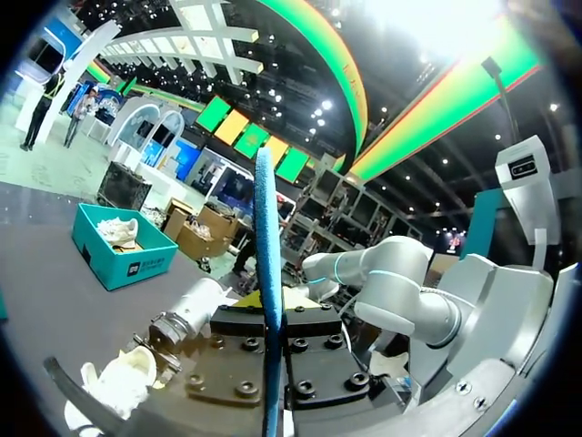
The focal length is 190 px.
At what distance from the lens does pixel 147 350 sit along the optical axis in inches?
8.77

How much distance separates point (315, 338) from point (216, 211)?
327.8 centimetres

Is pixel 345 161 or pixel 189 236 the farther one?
pixel 345 161

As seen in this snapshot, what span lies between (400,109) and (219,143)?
631.6 centimetres

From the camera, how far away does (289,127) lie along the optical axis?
23.092 feet

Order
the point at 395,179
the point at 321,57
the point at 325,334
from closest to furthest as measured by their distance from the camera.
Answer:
the point at 325,334
the point at 321,57
the point at 395,179

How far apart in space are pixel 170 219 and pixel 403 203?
7.791 m

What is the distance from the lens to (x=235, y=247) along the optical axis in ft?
14.875

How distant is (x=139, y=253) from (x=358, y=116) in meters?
5.253

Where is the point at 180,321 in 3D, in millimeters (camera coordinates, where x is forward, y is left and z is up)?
(357, 243, -244)

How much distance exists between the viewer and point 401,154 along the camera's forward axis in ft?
14.100

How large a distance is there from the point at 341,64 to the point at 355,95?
0.975m

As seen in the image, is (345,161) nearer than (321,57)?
No

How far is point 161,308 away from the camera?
1.627 ft

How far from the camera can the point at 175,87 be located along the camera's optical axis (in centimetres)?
624.4

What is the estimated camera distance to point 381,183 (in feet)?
22.038

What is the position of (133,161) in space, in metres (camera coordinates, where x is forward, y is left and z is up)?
(3.700, 3.908, 1.454)

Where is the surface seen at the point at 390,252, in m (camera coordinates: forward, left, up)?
(0.322, -0.202, -0.066)

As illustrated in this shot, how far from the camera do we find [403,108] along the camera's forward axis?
365.0cm

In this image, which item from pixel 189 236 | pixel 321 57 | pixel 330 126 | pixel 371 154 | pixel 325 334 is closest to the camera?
pixel 325 334

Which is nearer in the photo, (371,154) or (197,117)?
(371,154)

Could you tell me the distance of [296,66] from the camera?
4031 mm

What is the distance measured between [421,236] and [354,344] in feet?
6.131
